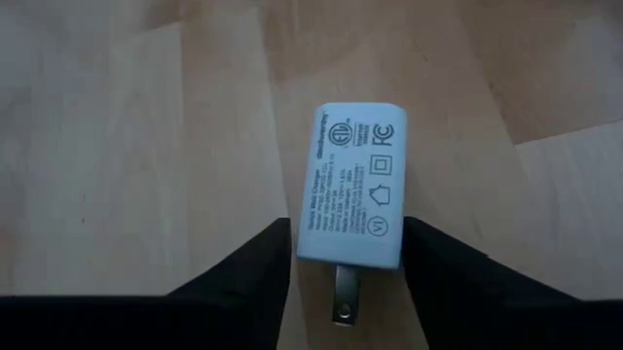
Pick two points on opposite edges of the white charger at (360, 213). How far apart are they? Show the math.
Physical size ≈ 2.6 cm
Edges: (301, 211), (402, 215)
Size in pixels = √((402 - 301)² + (215 - 211)²) = 101 px
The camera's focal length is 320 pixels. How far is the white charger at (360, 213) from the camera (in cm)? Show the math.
Distance from the camera = focal length · physical size / size in pixels = 320 · 2.6 / 101 = 8.2 cm
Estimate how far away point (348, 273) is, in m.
0.087
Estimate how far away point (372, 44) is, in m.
0.135
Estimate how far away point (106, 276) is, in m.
0.125
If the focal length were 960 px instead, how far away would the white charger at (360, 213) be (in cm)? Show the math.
Distance from the camera = focal length · physical size / size in pixels = 960 · 2.6 / 101 = 24.7 cm
